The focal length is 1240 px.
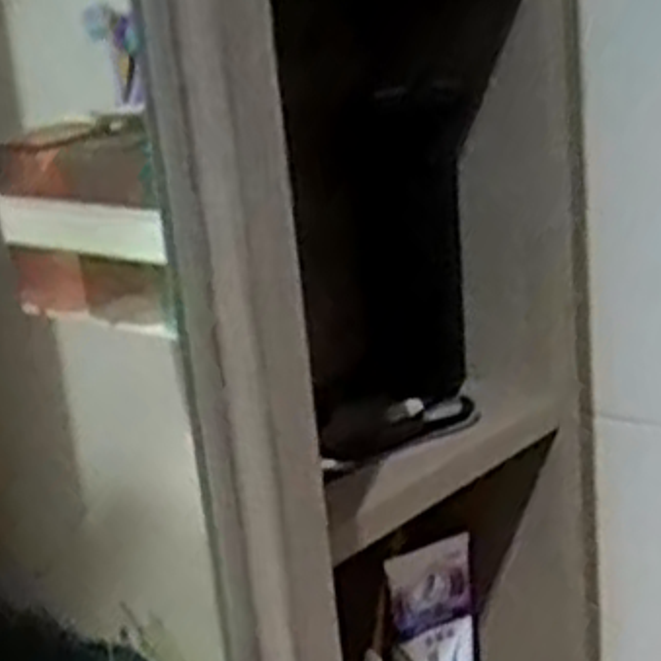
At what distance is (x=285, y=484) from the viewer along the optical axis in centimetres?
44.2

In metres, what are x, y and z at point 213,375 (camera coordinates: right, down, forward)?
(-0.039, 0.015, 0.411)

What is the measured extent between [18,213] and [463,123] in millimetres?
320

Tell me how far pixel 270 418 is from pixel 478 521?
255 mm

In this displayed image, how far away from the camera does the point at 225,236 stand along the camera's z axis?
16.04 inches

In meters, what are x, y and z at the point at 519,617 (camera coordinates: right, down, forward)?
(0.102, 0.155, 0.672)

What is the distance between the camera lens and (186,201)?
394mm

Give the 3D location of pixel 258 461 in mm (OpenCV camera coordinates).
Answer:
(-25, 46, 432)

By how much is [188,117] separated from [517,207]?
0.247 meters

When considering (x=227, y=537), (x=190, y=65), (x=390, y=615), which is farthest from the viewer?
(x=390, y=615)

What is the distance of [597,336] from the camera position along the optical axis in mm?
695

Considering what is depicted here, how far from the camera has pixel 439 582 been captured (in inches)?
25.87

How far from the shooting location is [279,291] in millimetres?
428

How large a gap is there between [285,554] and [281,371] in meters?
0.067

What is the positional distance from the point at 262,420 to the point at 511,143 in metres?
0.227

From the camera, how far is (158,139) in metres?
0.388

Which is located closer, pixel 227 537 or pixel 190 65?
pixel 190 65

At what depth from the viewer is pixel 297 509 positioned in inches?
17.60

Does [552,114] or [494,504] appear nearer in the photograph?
[552,114]

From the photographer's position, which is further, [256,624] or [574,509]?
[574,509]

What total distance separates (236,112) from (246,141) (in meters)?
0.010

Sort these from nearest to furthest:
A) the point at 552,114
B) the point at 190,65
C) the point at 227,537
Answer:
the point at 190,65 < the point at 227,537 < the point at 552,114

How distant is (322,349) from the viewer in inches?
25.52
